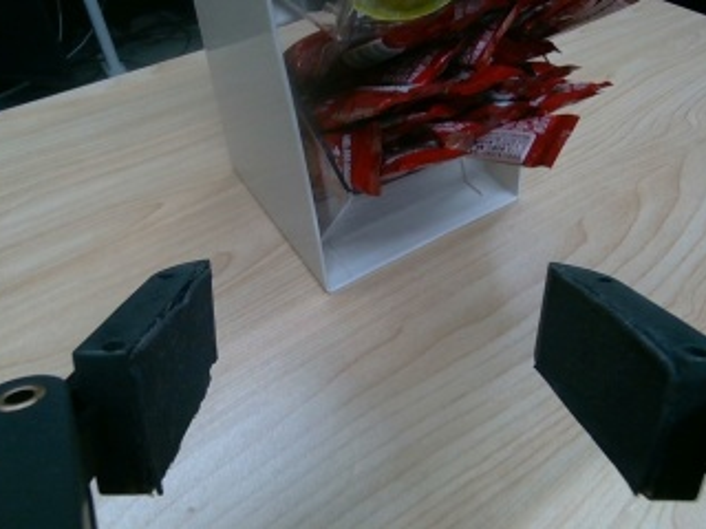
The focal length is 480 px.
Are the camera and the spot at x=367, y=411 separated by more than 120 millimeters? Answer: yes
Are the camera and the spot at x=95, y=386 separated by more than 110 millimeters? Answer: no
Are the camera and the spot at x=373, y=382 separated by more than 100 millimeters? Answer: yes
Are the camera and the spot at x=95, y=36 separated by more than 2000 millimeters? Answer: no
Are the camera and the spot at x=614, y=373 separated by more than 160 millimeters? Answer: no
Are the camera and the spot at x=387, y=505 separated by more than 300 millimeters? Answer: no
